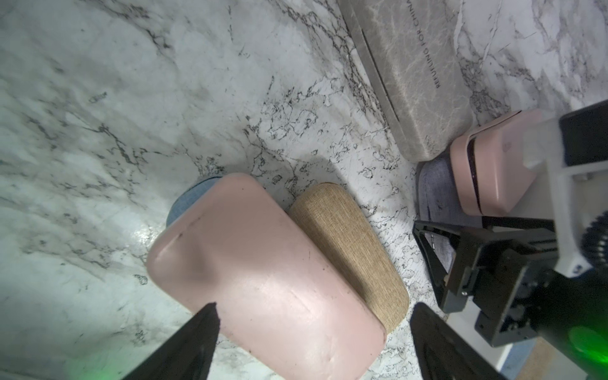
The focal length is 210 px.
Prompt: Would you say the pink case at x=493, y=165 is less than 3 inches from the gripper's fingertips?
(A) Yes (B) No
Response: B

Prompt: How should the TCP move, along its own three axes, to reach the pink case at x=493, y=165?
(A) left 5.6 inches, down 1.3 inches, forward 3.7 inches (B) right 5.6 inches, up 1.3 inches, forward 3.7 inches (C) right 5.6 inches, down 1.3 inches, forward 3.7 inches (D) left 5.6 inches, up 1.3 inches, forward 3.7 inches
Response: B

